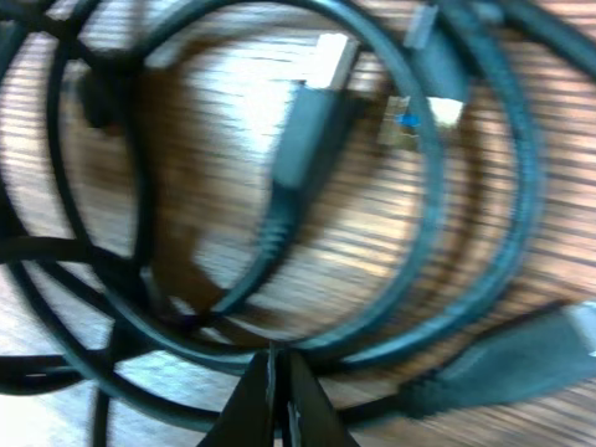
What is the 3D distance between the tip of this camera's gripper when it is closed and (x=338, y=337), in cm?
1.6

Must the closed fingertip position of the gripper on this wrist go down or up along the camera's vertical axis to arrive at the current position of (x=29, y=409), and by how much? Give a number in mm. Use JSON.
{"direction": "down", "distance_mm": 42}

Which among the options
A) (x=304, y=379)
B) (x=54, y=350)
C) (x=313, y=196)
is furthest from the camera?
(x=54, y=350)

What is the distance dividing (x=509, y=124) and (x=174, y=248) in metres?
0.094

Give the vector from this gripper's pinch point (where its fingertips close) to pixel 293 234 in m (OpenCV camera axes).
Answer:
(0.003, -0.032, 0.009)

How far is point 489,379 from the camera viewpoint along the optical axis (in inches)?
3.47

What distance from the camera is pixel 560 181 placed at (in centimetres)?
8.5

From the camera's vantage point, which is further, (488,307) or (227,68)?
(227,68)

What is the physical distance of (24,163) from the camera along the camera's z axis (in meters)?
0.143

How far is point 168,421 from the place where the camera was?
11.2 centimetres

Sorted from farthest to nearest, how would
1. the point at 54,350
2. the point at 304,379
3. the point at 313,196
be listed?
the point at 54,350
the point at 313,196
the point at 304,379

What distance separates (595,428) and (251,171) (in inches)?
3.87

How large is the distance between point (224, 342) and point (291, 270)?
3.3 centimetres

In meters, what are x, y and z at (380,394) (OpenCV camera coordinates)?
(0.021, 0.044, 0.105)

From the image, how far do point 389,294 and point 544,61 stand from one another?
5.8 cm

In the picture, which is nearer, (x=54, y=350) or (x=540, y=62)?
(x=540, y=62)

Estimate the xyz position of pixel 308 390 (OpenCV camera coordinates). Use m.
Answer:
(0.002, 0.030, 0.072)

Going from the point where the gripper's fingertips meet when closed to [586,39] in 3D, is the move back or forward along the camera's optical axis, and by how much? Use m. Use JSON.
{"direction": "back", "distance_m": 0.019}

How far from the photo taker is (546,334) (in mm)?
85

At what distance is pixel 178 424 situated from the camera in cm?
11.2

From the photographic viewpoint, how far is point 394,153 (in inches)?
3.77

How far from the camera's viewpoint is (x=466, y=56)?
0.083m

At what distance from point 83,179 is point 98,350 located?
5.7 centimetres

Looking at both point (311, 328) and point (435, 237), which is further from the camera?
point (311, 328)

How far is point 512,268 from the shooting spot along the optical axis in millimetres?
84

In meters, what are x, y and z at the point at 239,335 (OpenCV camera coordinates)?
(-0.017, 0.033, 0.118)

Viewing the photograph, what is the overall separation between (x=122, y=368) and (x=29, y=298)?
0.136ft
